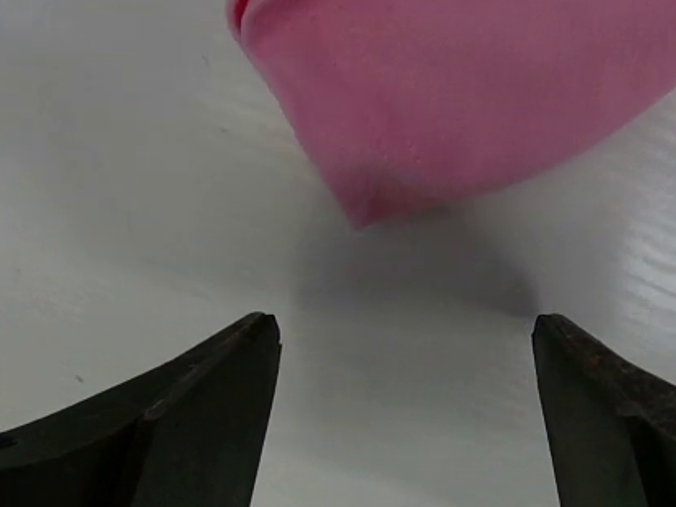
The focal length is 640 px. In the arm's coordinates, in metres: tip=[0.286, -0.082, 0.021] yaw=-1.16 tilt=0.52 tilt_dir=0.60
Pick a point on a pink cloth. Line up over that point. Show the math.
Pink cloth: pixel (453, 22)
Going straight down, the gripper lands at: (407, 312)
Error right in the picture ≈ 0.012 m
Error up in the picture ≈ 0.067 m
Picture right, in the arm's axes = (cos(yaw), sin(yaw)) = (cos(-1.16), sin(-1.16)) = (0.399, -0.917)
Picture up, in the arm's axes = (-sin(yaw), cos(yaw)) = (0.917, 0.399)
Move = error right × picture right + error up × picture up = 0.012 × (0.399, -0.917) + 0.067 × (0.917, 0.399) = (0.066, 0.016) m
Target = tip + move = (0.286, -0.082) + (0.066, 0.016) = (0.352, -0.066) m
Length of the move = √(0.066² + 0.016²) = 0.068 m
Lined up to begin with (within 0.02 m)? 0.068 ≥ 0.02, so no
